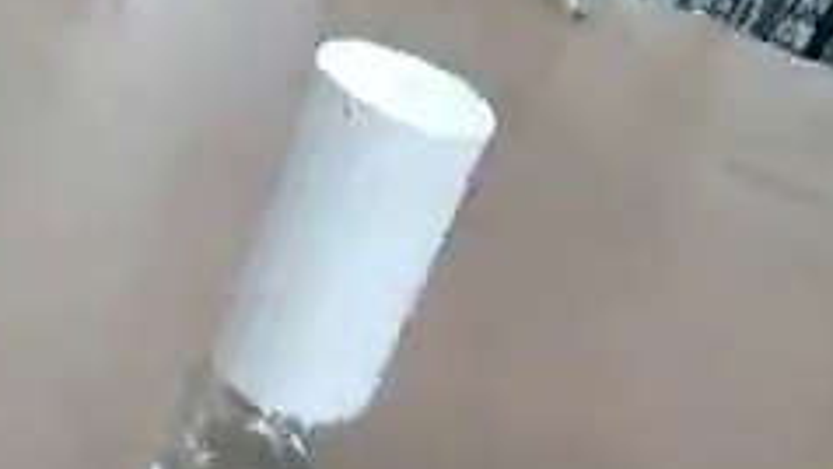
will need to grip the tall white cylindrical lid, how wide is it
Give it in m. Tell me briefly.
About 0.053 metres across.
How far off is the tall white cylindrical lid from whoever took this picture (m)? Tell me briefly.
Around 0.398 metres.
How long is the tall white cylindrical lid physically (m)? Tell me briefly.
Estimated 0.121 metres.
